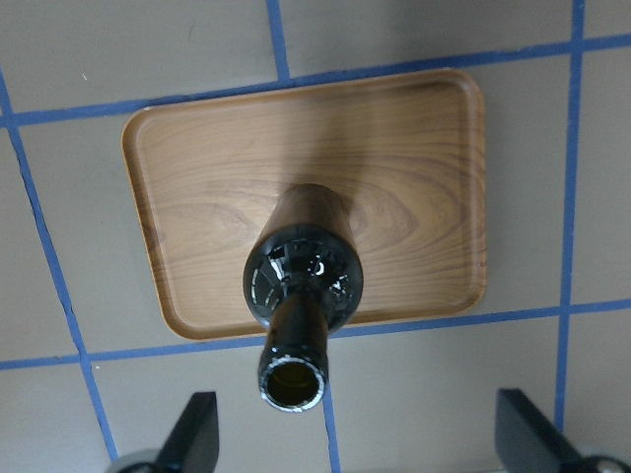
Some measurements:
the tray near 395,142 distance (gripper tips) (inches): 11.1
